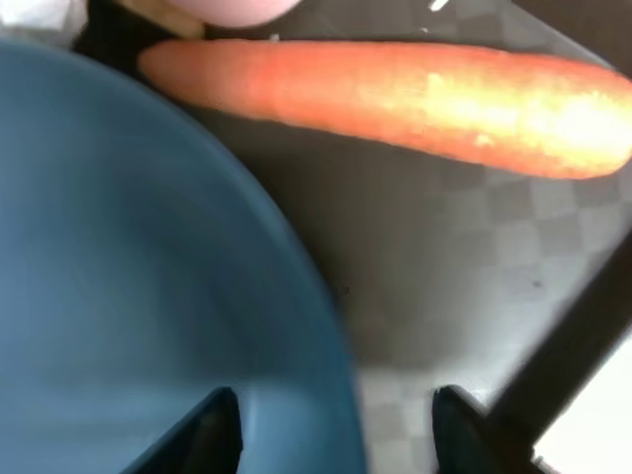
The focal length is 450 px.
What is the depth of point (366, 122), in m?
0.119
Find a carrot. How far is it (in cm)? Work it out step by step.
Pixel: (535, 115)
Endpoints: (383, 140), (402, 43)
Apparent span = sqrt((402 - 383)^2 + (140 - 43)^2) = 99 px
Actual span ≈ 2.4 cm
Depth = focal length * actual span / apparent span = 450 * 2.4 / 99 = 10.9 cm
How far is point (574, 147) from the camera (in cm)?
10.8
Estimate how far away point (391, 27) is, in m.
0.134
